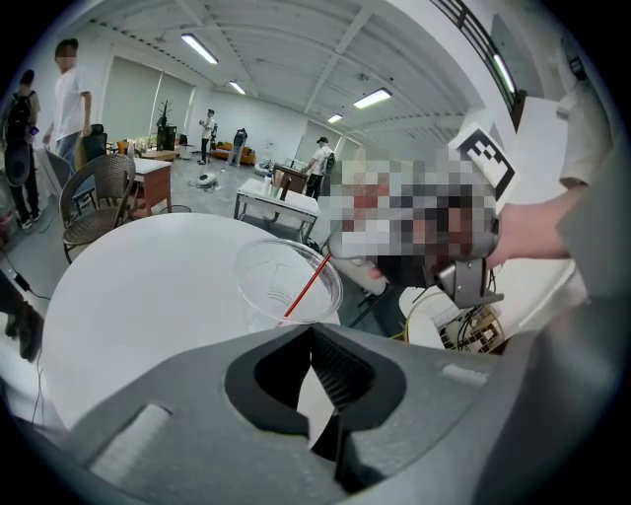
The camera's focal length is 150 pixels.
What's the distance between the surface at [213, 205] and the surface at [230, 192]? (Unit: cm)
About 71.6 cm
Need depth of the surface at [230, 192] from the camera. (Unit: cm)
About 269.3 cm
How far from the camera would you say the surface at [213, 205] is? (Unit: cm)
About 212.4 cm
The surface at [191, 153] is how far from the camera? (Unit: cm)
About 372.3 cm
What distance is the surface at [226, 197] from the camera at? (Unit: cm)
About 247.3 cm
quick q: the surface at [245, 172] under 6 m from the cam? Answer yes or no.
Yes
